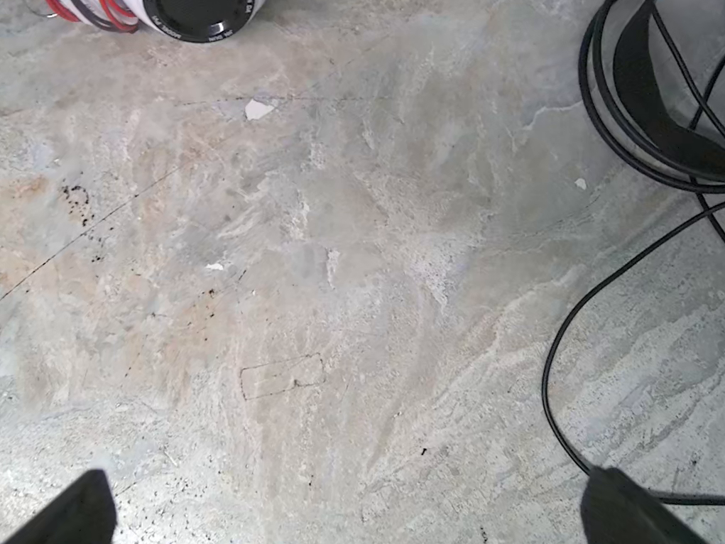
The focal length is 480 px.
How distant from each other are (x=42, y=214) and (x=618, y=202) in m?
0.41

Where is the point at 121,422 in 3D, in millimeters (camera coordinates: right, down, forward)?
(-156, 89, 315)

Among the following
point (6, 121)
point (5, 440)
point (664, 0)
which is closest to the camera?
point (5, 440)

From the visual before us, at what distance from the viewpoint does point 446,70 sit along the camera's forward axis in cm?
36.3

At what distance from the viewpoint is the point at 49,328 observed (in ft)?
1.04

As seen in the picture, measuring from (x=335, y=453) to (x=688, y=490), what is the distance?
235mm

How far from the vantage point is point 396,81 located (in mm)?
359

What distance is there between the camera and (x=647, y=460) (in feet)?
1.12

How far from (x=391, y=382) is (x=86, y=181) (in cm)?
25.1

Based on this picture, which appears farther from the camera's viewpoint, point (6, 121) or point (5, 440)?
point (6, 121)

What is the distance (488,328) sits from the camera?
342mm

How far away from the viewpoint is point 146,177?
334 mm

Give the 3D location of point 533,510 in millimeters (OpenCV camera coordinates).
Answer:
(110, 142, 330)

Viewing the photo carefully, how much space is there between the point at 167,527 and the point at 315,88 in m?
0.29

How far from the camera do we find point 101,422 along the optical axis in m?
0.31

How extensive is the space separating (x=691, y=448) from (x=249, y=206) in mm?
339

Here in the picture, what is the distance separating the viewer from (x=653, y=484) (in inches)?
13.35

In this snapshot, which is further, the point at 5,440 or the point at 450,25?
the point at 450,25

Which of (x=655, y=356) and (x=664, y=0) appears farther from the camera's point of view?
(x=664, y=0)

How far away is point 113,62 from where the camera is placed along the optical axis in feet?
1.12

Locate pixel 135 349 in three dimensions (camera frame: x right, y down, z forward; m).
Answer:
(-0.151, 0.047, 0.320)

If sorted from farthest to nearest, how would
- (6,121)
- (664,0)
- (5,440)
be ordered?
(664,0) > (6,121) > (5,440)

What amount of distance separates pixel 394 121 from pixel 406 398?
0.611 ft
